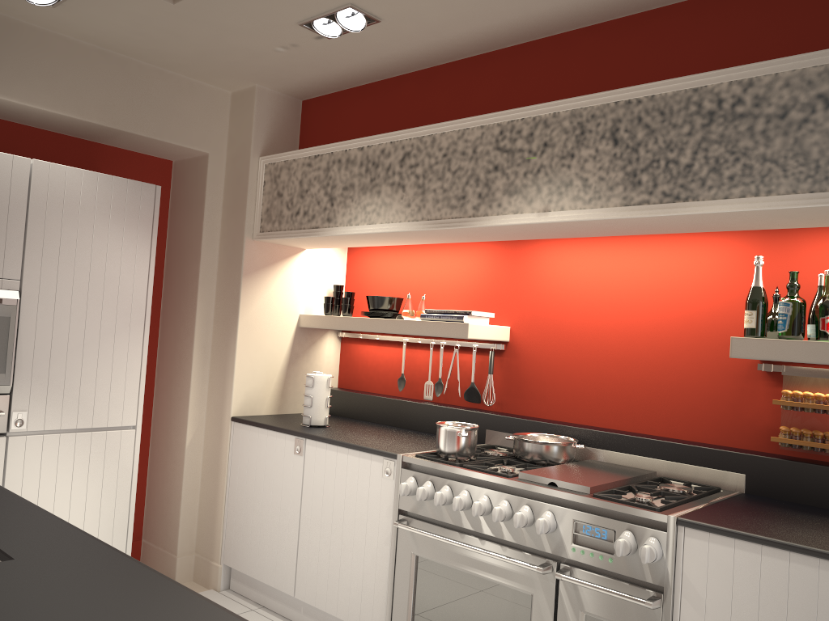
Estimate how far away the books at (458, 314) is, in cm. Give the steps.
Endpoints: (422, 312), (494, 314)
Actual size ≈ 39.8 cm
Size in pixels = √((494 − 422)² + (314 − 312)²) = 72 px
Focal length ≈ 720 px
Distance from the camera = focal length × actual size / size in pixels = 720 × 39.8 / 72 = 398.0 cm
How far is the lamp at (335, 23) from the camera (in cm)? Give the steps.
Endpoints: (300, 25), (380, 20)
Actual size ≈ 37.4 cm
Size in pixels = √((380 − 300)² + (25 − 20)²) = 80 px
Distance from the camera = focal length × actual size / size in pixels = 720 × 37.4 / 80 = 336.6 cm
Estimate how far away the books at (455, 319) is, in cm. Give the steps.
Endpoints: (420, 315), (489, 321)
Actual size ≈ 38.0 cm
Size in pixels = √((489 − 420)² + (321 − 315)²) = 69 px
Distance from the camera = focal length × actual size / size in pixels = 720 × 38.0 / 69 = 396.5 cm
